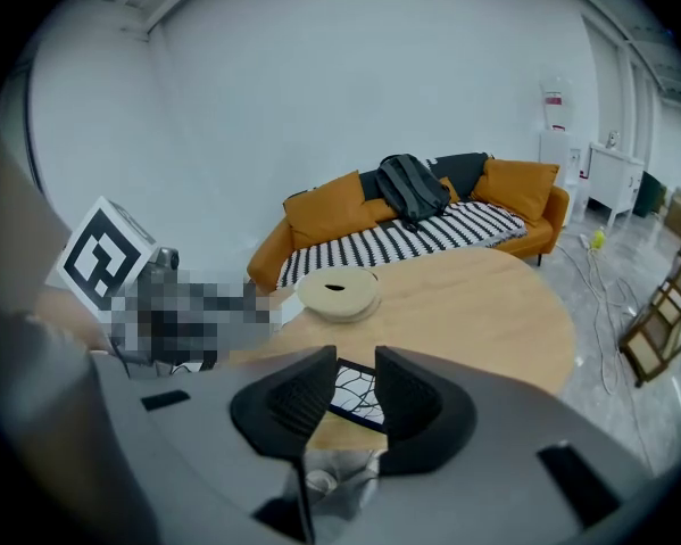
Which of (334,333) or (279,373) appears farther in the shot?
(334,333)

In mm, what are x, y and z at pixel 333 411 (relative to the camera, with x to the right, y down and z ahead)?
(-16, 267, 280)

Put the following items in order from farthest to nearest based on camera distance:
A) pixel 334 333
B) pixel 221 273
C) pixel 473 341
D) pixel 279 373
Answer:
pixel 221 273 > pixel 334 333 > pixel 473 341 > pixel 279 373

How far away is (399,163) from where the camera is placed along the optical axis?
0.866m

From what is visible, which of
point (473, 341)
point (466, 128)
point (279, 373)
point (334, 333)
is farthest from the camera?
point (466, 128)

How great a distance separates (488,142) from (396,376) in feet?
5.056

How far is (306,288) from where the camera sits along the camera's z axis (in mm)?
435

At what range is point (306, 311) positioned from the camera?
20.45 inches

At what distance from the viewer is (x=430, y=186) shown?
804 millimetres

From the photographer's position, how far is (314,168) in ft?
3.312

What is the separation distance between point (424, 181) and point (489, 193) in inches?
16.32

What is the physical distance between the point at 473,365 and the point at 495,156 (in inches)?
56.85

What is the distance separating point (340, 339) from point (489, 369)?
33.0cm

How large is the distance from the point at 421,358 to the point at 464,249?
1.833ft

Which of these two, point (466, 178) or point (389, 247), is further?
point (466, 178)

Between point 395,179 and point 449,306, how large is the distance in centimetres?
79.3

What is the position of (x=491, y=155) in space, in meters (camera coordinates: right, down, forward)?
(1.049, -0.813, 0.775)

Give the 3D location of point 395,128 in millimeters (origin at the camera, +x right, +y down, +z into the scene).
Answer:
(328, -894, 821)

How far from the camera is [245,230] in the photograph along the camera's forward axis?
128.9 centimetres

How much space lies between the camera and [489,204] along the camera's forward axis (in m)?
0.735

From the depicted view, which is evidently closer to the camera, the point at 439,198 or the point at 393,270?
the point at 393,270

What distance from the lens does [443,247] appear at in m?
0.640

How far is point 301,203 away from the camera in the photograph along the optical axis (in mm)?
990
